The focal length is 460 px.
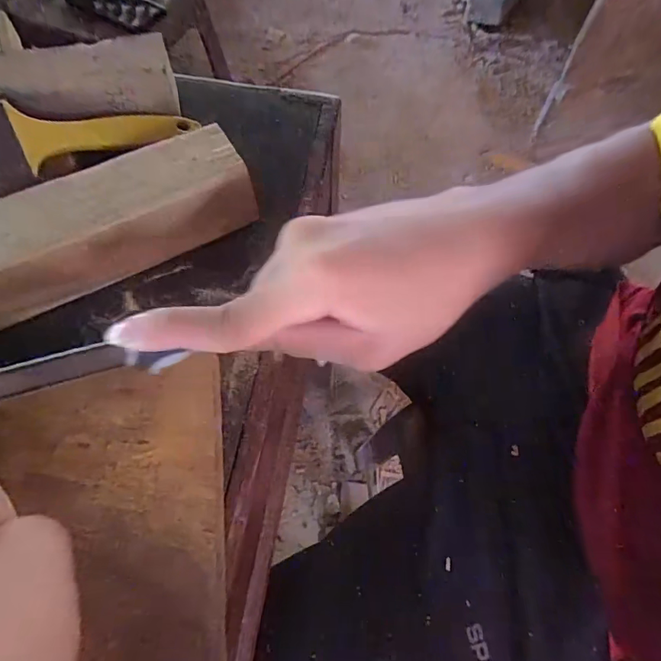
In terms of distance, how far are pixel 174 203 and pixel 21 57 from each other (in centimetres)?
16.6

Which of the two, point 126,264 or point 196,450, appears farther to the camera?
point 126,264

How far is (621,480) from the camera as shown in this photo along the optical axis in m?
0.318

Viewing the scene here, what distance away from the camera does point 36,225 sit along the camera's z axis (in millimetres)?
251

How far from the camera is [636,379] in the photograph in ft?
0.966

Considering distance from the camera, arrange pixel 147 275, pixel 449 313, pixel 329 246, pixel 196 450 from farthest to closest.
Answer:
pixel 147 275 → pixel 196 450 → pixel 449 313 → pixel 329 246

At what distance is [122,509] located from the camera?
0.693 ft

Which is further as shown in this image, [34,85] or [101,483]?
[34,85]

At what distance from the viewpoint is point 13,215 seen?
25.3cm

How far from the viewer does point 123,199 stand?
259 mm

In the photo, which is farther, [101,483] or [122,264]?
[122,264]

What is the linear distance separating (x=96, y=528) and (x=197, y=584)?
5.1 centimetres

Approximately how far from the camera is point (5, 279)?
0.245 meters

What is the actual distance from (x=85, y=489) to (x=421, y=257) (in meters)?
0.185

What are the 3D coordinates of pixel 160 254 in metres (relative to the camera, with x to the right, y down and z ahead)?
(-0.104, -0.047, 0.288)

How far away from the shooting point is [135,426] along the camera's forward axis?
228mm

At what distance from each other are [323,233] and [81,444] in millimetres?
153

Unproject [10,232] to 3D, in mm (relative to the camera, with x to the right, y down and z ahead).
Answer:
(-166, -51, 248)

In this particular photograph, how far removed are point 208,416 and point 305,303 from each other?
93 millimetres

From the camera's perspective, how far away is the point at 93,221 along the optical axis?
253 millimetres

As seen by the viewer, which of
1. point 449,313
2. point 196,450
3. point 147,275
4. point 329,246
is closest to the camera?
point 329,246

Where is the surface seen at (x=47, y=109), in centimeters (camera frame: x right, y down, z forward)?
(-18.6, -14.6, 31.4)

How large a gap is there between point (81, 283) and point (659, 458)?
35.2cm
